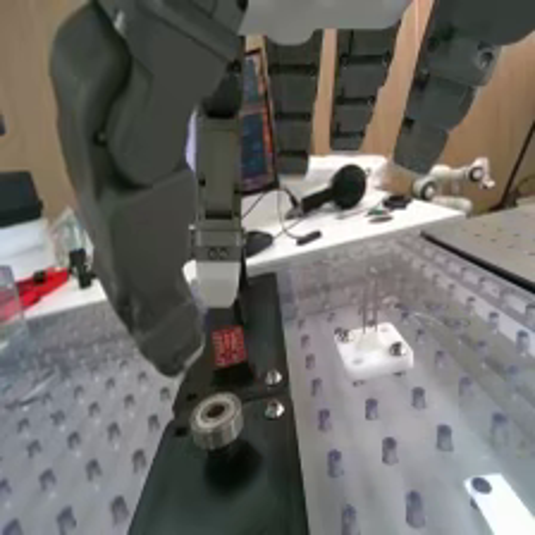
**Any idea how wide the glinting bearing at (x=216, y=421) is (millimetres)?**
22 millimetres.

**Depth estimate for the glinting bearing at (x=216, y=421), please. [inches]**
5.6 inches.

